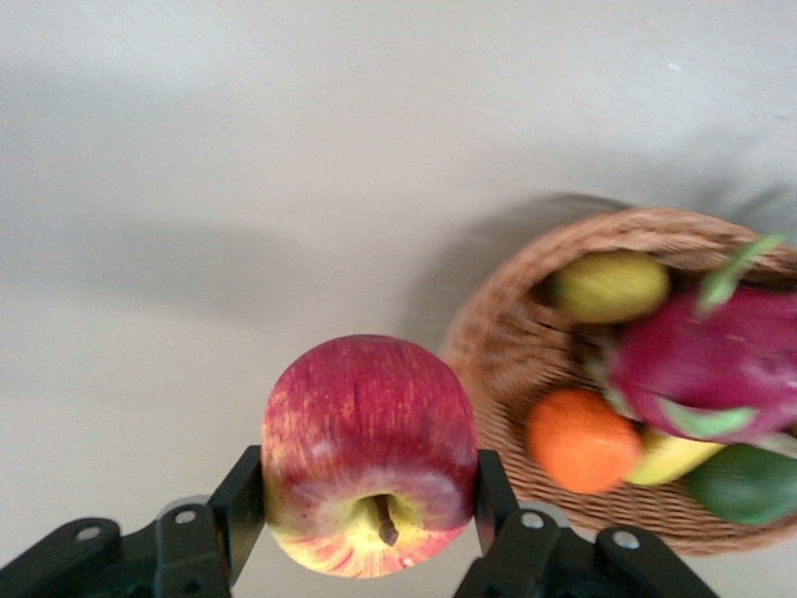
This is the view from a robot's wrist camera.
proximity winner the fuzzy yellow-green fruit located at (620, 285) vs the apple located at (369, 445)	apple
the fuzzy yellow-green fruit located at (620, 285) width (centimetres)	4.4
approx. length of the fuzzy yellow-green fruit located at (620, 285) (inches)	2.7
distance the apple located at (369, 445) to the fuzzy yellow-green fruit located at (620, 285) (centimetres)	21.9
